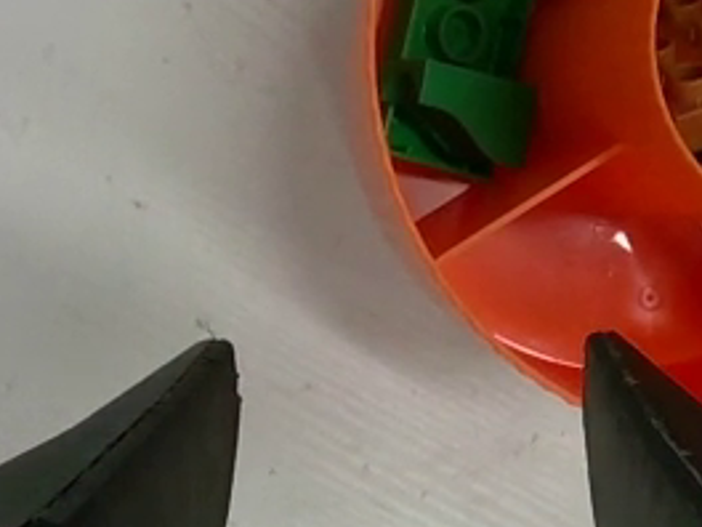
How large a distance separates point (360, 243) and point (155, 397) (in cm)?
16.7

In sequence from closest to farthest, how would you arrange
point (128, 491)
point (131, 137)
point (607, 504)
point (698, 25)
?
point (128, 491), point (607, 504), point (698, 25), point (131, 137)

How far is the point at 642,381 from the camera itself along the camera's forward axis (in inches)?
4.64

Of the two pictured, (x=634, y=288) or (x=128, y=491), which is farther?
(x=634, y=288)

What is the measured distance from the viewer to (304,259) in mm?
284

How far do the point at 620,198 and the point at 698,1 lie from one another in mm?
49

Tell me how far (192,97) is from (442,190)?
0.072m

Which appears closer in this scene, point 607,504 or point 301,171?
point 607,504

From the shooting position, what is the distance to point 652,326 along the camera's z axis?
0.279 metres

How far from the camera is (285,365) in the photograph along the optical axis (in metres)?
0.285

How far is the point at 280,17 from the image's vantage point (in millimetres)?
278

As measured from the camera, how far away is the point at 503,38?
245 mm

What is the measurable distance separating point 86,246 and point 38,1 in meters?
0.063

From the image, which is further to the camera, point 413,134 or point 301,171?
point 301,171

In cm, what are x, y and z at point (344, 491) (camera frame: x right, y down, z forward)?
(-0.1, 6.1, 28.9)

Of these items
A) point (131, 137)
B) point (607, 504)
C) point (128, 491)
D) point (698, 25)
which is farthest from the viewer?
point (131, 137)

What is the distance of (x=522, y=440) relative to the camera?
0.293 meters

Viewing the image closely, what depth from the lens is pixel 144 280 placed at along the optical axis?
28.0 cm

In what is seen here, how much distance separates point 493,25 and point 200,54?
0.079 metres

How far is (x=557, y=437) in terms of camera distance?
0.294 m

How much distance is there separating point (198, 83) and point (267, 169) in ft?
0.093

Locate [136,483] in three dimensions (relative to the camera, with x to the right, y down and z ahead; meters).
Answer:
(-0.020, 0.021, 0.103)

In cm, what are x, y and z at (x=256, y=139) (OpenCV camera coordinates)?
(-2.4, -3.3, 28.0)
